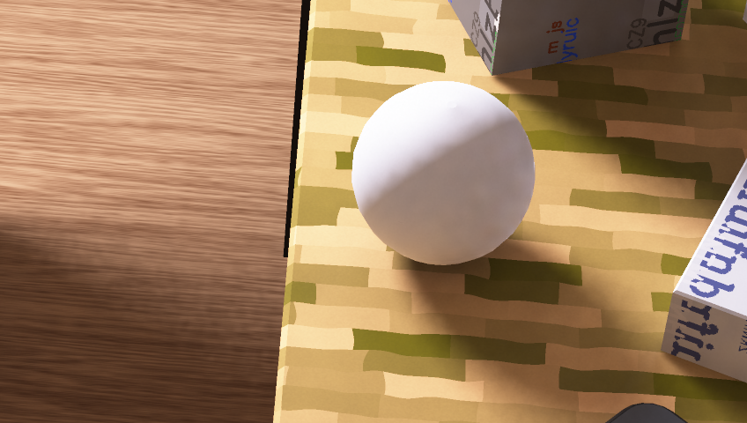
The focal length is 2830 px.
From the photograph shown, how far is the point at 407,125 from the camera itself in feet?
2.803

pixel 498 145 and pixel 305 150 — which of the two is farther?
pixel 305 150

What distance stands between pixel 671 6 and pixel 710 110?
0.039 metres

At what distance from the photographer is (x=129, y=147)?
1890 mm

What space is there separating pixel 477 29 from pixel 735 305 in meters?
0.161

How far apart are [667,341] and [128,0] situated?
3.875 feet

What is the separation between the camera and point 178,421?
5.636 ft

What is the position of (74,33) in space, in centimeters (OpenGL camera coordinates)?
(-20.8, 12.4, -197.0)

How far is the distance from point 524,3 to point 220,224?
36.38 inches

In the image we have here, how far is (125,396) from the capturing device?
5.675 ft

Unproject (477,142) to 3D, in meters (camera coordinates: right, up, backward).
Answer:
(0.031, 0.021, -0.851)

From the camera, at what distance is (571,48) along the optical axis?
958mm

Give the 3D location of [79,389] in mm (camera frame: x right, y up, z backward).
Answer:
(-179, -109, -1731)

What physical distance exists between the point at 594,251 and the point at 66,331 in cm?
90.8

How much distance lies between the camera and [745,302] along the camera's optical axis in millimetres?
847

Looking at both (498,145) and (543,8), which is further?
(543,8)

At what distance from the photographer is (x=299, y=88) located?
172.6 centimetres

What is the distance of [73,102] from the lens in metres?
1.918

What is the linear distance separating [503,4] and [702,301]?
0.139 m

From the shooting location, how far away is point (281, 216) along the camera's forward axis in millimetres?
1853
